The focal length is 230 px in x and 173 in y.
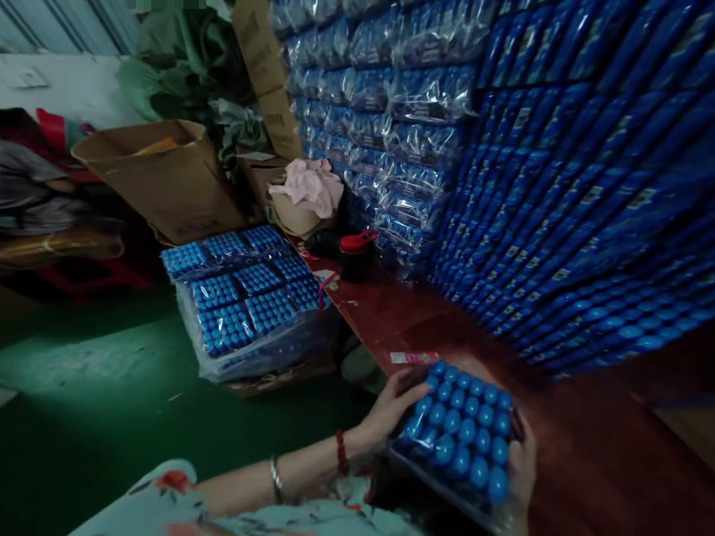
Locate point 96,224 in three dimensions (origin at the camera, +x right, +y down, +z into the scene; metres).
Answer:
(-1.285, -0.284, 1.097)

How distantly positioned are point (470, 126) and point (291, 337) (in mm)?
761

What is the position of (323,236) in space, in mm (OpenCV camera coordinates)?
(-94, -115, 645)

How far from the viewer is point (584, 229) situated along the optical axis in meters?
0.292

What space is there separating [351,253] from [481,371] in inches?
15.79

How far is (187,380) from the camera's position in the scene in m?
0.967

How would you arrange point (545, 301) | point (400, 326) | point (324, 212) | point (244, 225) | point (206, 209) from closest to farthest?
point (545, 301), point (400, 326), point (324, 212), point (206, 209), point (244, 225)

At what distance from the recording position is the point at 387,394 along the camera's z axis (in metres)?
0.355

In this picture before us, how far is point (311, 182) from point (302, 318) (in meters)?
0.490

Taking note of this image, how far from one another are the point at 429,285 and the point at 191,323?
0.700 m

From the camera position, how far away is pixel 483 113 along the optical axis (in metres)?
0.309

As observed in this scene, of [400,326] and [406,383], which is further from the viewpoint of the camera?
[400,326]

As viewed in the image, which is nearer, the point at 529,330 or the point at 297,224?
the point at 529,330

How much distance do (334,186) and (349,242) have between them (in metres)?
0.207

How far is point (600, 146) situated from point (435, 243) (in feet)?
1.021

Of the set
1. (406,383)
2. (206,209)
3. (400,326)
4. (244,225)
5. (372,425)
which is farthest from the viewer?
(244,225)

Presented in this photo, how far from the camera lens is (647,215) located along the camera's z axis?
27.2cm

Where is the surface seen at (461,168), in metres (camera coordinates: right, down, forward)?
(0.165, -0.210, 0.378)

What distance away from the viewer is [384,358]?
0.469 metres

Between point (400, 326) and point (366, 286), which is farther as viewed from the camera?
point (366, 286)

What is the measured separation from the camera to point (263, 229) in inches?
36.26

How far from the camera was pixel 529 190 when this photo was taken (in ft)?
1.046

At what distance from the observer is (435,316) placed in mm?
555
